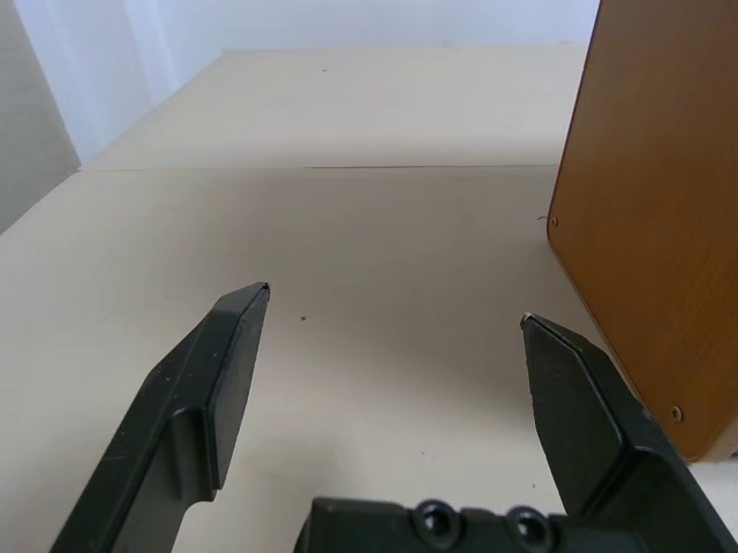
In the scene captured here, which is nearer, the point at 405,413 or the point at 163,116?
the point at 405,413

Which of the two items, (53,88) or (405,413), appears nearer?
(405,413)

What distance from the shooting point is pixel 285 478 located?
0.153 metres

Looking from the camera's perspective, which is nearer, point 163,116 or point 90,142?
point 163,116

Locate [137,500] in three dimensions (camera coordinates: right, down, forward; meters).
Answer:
(-0.029, 0.028, 0.057)

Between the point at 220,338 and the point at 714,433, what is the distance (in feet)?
0.499

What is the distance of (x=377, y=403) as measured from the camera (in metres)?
0.177

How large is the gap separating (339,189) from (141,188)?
0.483 feet

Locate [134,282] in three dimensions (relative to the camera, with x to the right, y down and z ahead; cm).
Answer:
(-12.8, 0.2, 24.7)

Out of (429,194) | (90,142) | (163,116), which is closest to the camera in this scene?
(429,194)

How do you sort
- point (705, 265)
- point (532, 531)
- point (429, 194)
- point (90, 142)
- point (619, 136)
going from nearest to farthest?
point (532, 531) → point (705, 265) → point (619, 136) → point (429, 194) → point (90, 142)

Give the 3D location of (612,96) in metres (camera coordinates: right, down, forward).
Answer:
(0.103, -0.077, 0.189)

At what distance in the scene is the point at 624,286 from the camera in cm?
18.6

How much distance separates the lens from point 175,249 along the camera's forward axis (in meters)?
0.270

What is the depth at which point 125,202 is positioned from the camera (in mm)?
318

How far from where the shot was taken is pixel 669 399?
160mm

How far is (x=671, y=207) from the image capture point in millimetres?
156

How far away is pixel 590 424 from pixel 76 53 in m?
0.755

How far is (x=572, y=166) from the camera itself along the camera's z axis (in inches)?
9.04

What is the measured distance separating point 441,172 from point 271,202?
12.4cm

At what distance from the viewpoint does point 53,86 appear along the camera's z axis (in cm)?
59.3

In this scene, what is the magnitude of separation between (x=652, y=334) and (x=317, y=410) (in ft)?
0.425

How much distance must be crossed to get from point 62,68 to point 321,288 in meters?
0.597
